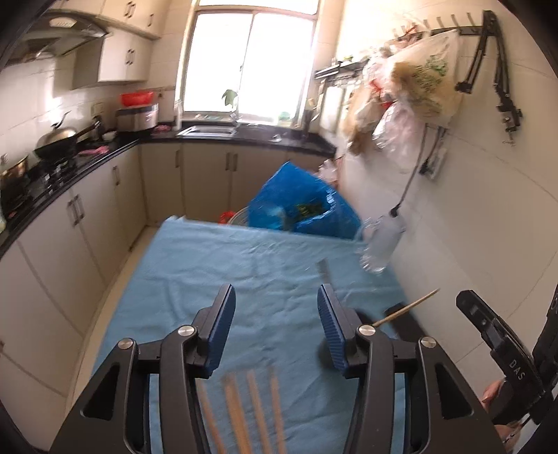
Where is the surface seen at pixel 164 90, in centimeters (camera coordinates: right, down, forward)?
(-103.4, -130.8, 143.5)

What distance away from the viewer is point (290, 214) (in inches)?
35.56

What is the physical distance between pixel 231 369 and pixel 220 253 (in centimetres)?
29.5

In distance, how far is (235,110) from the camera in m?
1.520

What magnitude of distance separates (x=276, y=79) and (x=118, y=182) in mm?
1568

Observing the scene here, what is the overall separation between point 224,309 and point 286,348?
31.6 centimetres

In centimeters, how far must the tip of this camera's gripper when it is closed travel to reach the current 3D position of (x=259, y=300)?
32.5

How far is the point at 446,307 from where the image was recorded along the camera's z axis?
0.446 meters

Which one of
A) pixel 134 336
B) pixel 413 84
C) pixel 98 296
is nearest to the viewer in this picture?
pixel 134 336

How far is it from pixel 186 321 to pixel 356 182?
104.6 centimetres

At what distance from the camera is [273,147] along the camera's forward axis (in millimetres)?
1378

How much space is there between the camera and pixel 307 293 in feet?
1.552

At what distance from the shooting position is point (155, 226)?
1.663 metres

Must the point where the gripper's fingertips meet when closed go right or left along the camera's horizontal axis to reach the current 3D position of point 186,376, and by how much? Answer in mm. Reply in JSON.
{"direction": "left", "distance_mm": 30}

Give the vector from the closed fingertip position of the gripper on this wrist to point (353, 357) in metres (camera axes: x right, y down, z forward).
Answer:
(0.029, 0.012, -0.062)

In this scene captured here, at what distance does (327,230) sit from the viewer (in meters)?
0.722

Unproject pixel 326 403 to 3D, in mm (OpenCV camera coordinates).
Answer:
(83, 284, 269)

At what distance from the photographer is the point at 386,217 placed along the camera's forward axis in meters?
0.543

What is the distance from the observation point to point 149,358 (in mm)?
61

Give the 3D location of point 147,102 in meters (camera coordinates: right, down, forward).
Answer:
(-1.119, -1.130, 1.346)

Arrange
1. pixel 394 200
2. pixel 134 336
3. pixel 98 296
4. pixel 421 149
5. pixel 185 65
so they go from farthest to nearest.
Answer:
pixel 185 65, pixel 98 296, pixel 394 200, pixel 421 149, pixel 134 336

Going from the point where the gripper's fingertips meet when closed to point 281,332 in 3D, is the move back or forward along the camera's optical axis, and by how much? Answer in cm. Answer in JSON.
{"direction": "forward", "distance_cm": 25.1}

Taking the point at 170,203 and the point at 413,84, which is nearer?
the point at 413,84

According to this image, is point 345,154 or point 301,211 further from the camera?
point 345,154

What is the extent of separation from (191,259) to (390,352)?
0.498m

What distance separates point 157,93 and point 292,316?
2113 millimetres

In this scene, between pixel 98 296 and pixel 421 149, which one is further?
pixel 98 296
